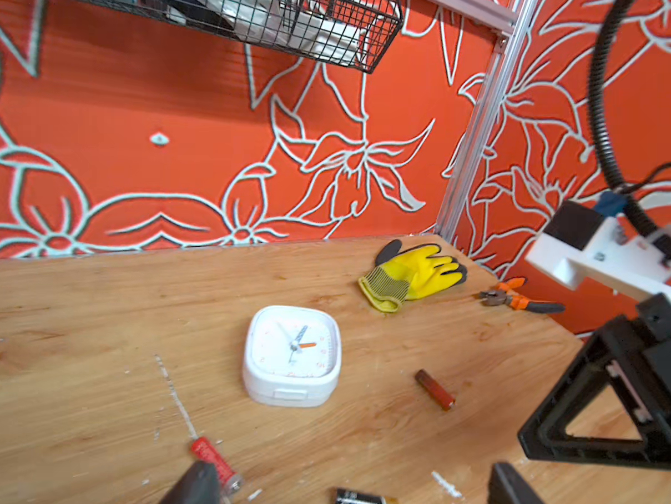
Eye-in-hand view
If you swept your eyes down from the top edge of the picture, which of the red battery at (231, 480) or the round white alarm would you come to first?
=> The round white alarm
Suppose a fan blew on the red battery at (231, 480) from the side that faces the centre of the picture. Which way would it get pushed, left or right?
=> Left
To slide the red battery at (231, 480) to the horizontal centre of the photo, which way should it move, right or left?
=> Right
